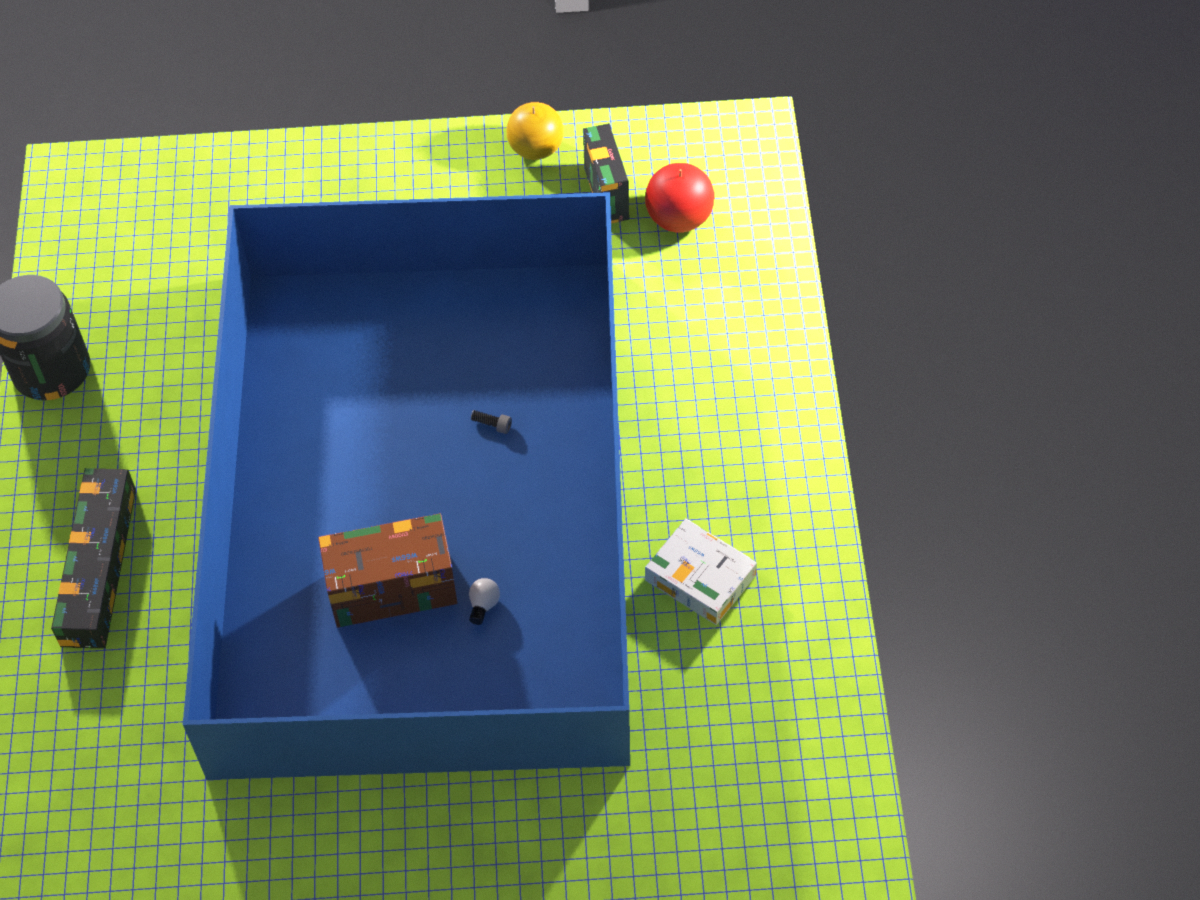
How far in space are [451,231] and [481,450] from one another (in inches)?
9.77

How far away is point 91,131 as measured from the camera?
363.1 cm

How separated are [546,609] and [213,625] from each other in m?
0.323

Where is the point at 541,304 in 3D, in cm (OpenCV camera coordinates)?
(-6.3, -15.8, 226.2)

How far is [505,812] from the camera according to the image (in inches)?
76.57

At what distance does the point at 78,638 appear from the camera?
2.030 m

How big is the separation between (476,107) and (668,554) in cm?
175.4

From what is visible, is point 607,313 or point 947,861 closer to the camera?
point 607,313

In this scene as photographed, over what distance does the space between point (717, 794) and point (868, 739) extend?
15.5 centimetres

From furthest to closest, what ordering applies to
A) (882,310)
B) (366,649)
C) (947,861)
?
(882,310)
(947,861)
(366,649)

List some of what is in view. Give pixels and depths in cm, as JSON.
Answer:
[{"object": "box", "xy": [94, 559], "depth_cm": 205.5}]

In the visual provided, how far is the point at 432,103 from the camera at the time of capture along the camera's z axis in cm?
365.1

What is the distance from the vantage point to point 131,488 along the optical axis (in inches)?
83.73

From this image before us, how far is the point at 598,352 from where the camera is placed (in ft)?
7.301

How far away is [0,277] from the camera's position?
136.21 inches

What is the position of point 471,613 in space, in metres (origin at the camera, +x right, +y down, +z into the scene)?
(-0.125, 0.160, 2.037)

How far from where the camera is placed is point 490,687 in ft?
6.602

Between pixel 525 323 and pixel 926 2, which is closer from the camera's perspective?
pixel 525 323
